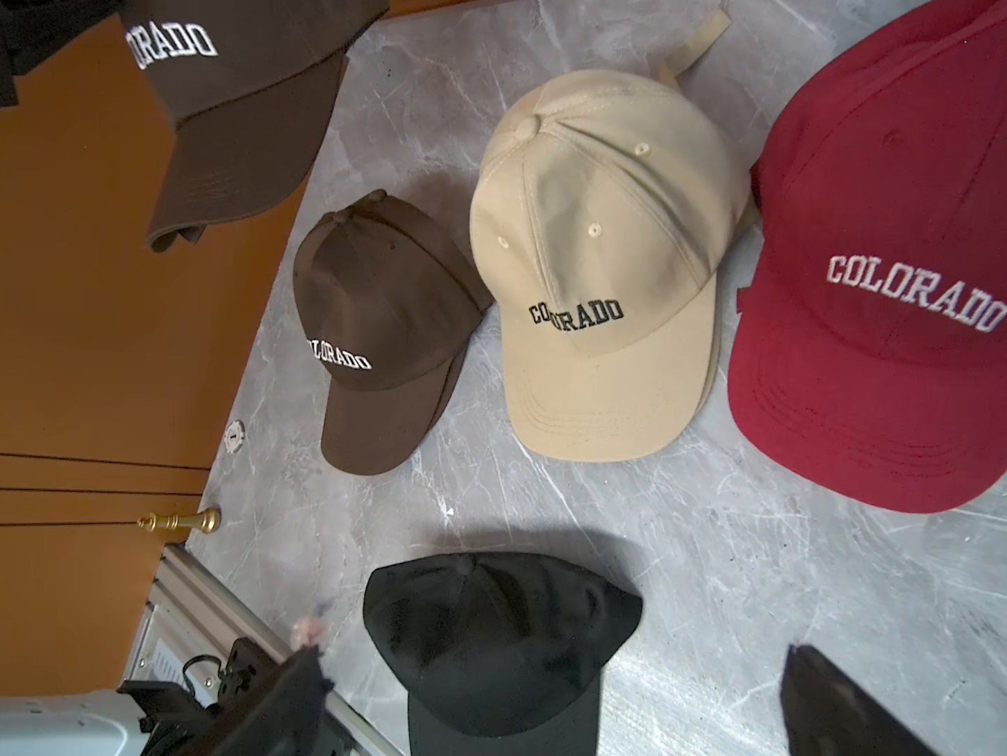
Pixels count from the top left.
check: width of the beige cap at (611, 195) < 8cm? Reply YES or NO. NO.
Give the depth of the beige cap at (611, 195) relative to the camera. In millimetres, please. About 290mm.
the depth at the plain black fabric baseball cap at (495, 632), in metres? Somewhere near 0.308m.
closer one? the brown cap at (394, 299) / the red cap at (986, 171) The red cap sits closer.
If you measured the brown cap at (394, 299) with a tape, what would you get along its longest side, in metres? I make the brown cap at (394, 299) about 0.242m.
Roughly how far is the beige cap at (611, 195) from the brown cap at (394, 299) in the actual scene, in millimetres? roughly 197mm
